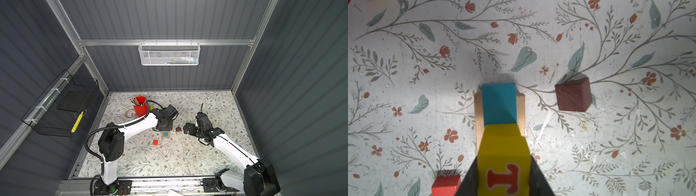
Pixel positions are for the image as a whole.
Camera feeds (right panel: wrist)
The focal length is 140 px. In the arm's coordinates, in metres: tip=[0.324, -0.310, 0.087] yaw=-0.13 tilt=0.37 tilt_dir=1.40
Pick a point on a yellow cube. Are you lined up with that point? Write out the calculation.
Yellow cube: at (504, 166)
Where the gripper would land: (502, 164)
Gap right in the picture: about 0.000 m
Gap up in the picture: about 0.009 m
Picture right, in the arm's axes = (cos(yaw), sin(yaw)) = (cos(-0.13), sin(-0.13)) = (0.992, -0.130)
Picture up, in the arm's axes = (-sin(yaw), cos(yaw)) = (0.130, 0.992)
Move = gap right * picture right + gap up * picture up = 0.000 * (0.992, -0.130) + 0.009 * (0.130, 0.992) = (0.001, 0.009) m
Target = tip + move = (0.324, -0.310) + (0.001, 0.009) = (0.325, -0.301) m
Distance to move = sqrt(0.001^2 + 0.009^2) = 0.009 m
Lined up (within 0.02 m)? 0.009 < 0.02, so yes
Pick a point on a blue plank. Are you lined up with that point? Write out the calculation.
Blue plank: at (499, 104)
Where the gripper would land: (502, 164)
Gap right in the picture: about -0.002 m
Gap up in the picture: about 0.032 m
Picture right, in the arm's axes = (cos(yaw), sin(yaw)) = (cos(-0.13), sin(-0.13)) = (0.992, -0.130)
Picture up, in the arm's axes = (-sin(yaw), cos(yaw)) = (0.130, 0.992)
Move = gap right * picture right + gap up * picture up = -0.002 * (0.992, -0.130) + 0.032 * (0.130, 0.992) = (0.002, 0.032) m
Target = tip + move = (0.324, -0.310) + (0.002, 0.032) = (0.326, -0.278) m
Distance to move = sqrt(0.002^2 + 0.032^2) = 0.032 m
Lined up (within 0.02 m)? 0.032 >= 0.02, so no
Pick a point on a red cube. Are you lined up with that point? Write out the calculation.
Red cube: at (444, 188)
Where the gripper would land: (502, 164)
Gap right in the picture: about -0.066 m
Gap up in the picture: about -0.068 m
Picture right, in the arm's axes = (cos(yaw), sin(yaw)) = (cos(-0.13), sin(-0.13)) = (0.992, -0.130)
Picture up, in the arm's axes = (-sin(yaw), cos(yaw)) = (0.130, 0.992)
Move = gap right * picture right + gap up * picture up = -0.066 * (0.992, -0.130) + (-0.068) * (0.130, 0.992) = (-0.074, -0.059) m
Target = tip + move = (0.324, -0.310) + (-0.074, -0.059) = (0.250, -0.369) m
Distance to move = sqrt((-0.074)^2 + (-0.059)^2) = 0.095 m
Lined up (within 0.02 m)? 0.095 >= 0.02, so no
